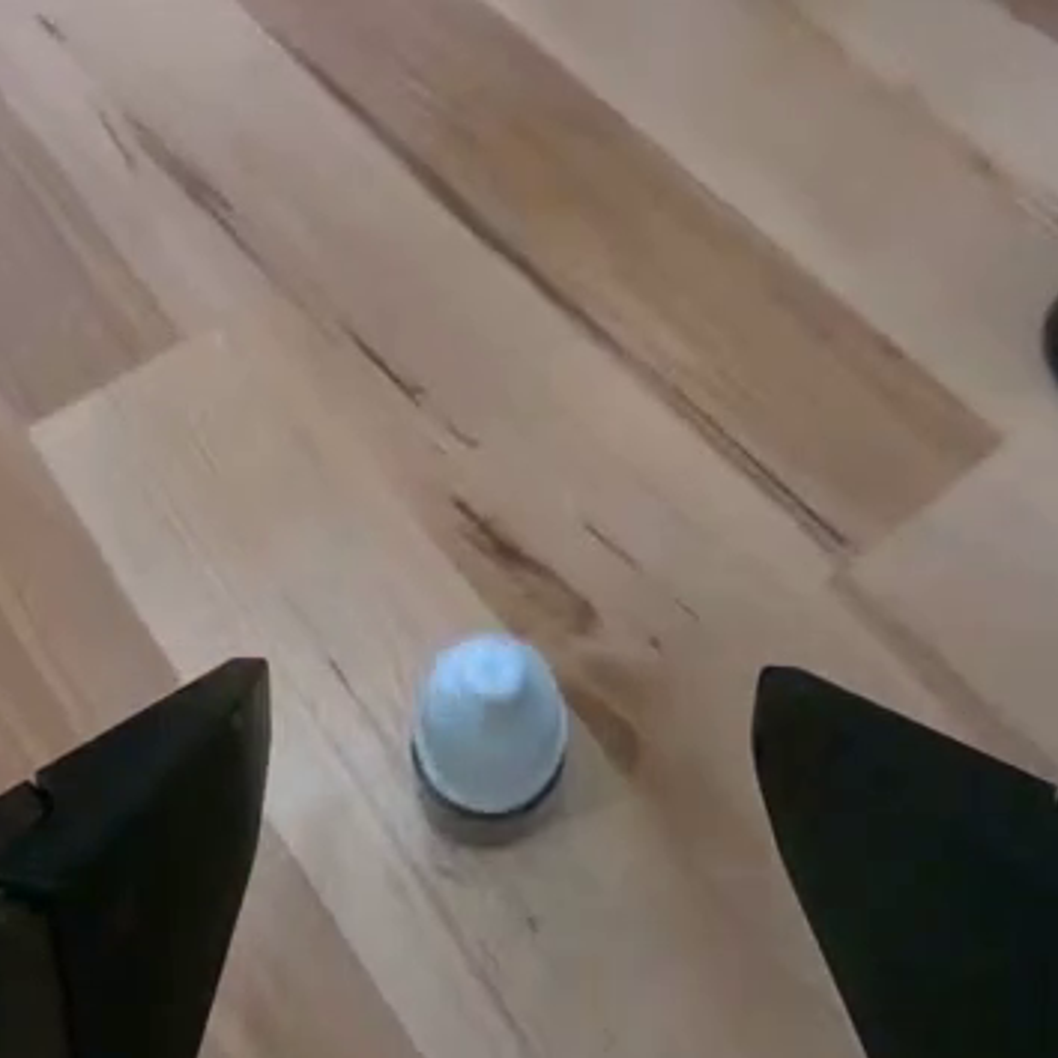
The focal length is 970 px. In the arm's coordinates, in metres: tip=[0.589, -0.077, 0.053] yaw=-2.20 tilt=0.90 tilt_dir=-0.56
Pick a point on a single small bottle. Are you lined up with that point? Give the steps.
Single small bottle: at (488, 727)
Where the gripper would land if lowered vertically: (533, 715)
Error right in the image ≈ -0.005 m
Error up in the image ≈ -0.005 m
Image right, in the arm's axes = (cos(yaw), sin(yaw)) = (cos(-2.20), sin(-2.20)) = (-0.589, -0.808)
Image up, in the arm's axes = (-sin(yaw), cos(yaw)) = (0.808, -0.589)
Move = error right × image right + error up × image up = -0.005 × (-0.589, -0.808) + (-0.005) × (0.808, -0.589) = (-0.001, 0.007) m
Target = tip + move = (0.589, -0.077) + (-0.001, 0.007) = (0.588, -0.070) m
Distance to move = √((-0.001)² + 0.007²) = 0.007 m
Lined up (within 0.02 m)? 0.007 < 0.02, so yes
